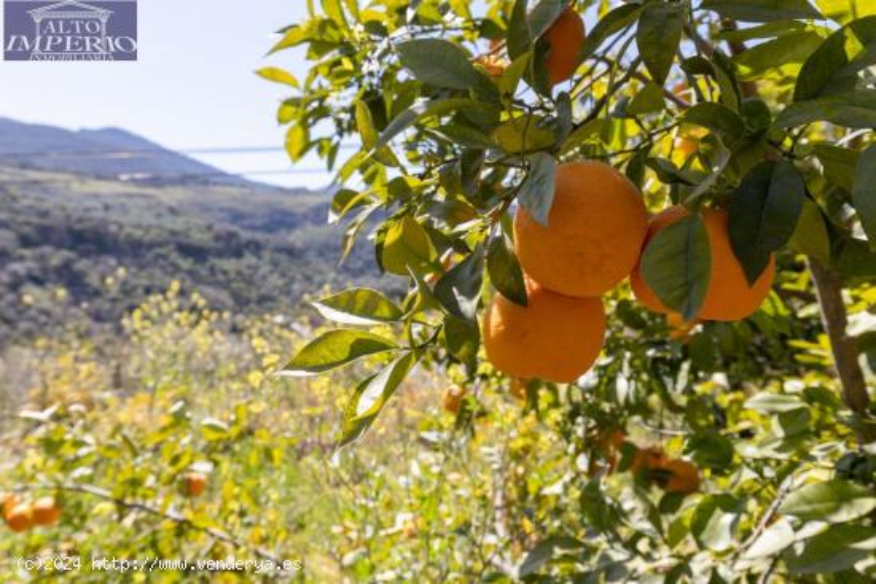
How much jaw opening does the green leaf at (765, 214) require in cm? Round it. Spell it out.
Answer: Four centimetres
How far does the green leaf at (765, 214) sit from the orange at (723, 272) in cm? Round it. Spell it out.
Answer: Six centimetres
what is distance of the green leaf at (765, 214) to the camera
Report lengths in cm. Round it. Spell it out.
Answer: Forty-six centimetres
Does the orange at (723, 272) measure less than 5.6 centimetres from side to side? True or false?
Answer: False
The orange at (723, 272) — depth in cm? Round it. Spell it out.
Answer: Fifty-one centimetres
